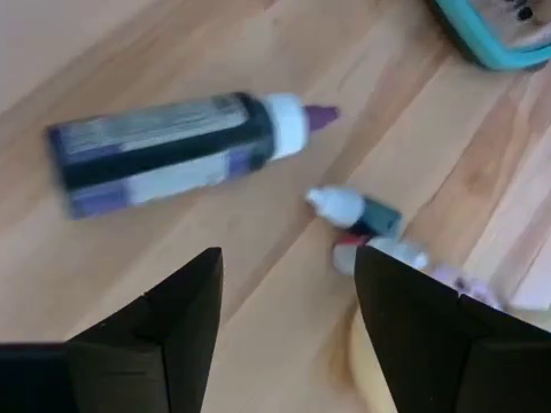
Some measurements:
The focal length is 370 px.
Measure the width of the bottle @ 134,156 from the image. 3.1 cm.
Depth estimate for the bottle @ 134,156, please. 12.5 cm.
